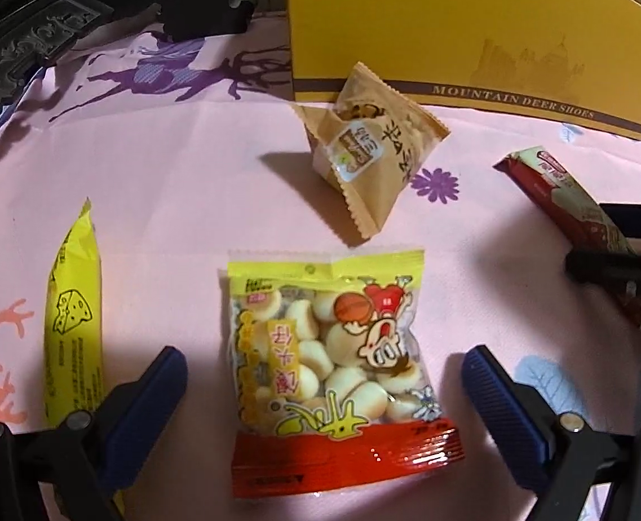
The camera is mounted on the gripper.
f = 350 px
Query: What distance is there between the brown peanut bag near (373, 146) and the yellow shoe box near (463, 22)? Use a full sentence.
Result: The distance separating the brown peanut bag near (373, 146) and the yellow shoe box near (463, 22) is roughly 107 mm.
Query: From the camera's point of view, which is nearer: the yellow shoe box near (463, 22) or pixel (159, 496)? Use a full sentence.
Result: Of the yellow shoe box near (463, 22) and pixel (159, 496), the shallower in depth is pixel (159, 496).
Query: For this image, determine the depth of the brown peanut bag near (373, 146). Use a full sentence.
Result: In this image, the depth of the brown peanut bag near (373, 146) is roughly 135 mm.
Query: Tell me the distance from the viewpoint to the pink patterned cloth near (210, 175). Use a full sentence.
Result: Measured from the camera, the pink patterned cloth near (210, 175) is 168 mm away.
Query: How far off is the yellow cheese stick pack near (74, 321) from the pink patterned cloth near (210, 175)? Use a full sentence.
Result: A string stretched from the pink patterned cloth near (210, 175) to the yellow cheese stick pack near (74, 321) would measure 99 mm.
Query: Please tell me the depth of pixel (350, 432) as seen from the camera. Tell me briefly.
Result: Pixel (350, 432) lies at roughly 90 mm from the camera.
